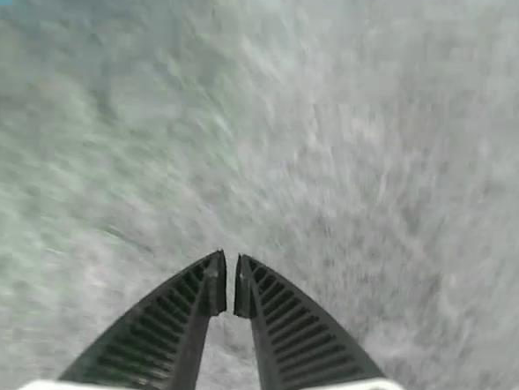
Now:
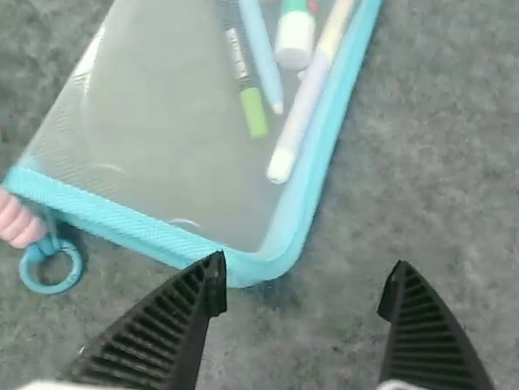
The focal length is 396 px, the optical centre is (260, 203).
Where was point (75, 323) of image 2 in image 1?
[24, 357]
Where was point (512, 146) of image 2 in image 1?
out of view
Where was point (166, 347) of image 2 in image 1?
on the gripper
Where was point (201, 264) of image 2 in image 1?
on the gripper
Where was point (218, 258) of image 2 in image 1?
on the gripper
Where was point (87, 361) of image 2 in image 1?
on the gripper
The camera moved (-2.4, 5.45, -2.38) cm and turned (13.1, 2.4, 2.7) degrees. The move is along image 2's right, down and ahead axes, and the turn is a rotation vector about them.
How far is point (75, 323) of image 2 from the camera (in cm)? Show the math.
In image 1: (24, 357)
Lens distortion: small
Corrected for the turn = (24, 357) rotated by (-13.1, -2.4, -2.7) degrees = (-22, 494)
Disparity in y = 494 - 323 = 171 px
Pixels from centre = 494 - 203 = 291 px
Depth = (focal length × move down - pixels from centre × move ahead) / disparity = (396 × 5.45 - 291 × (-2.38)) / 171 = (2158.2 - (-692.58)) / 171 = 2850.78 / 171 = 16.7 cm
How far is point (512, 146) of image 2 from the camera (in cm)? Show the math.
In image 1: out of view, so can't triangulate
Estimated depth ≈ 24.6 cm
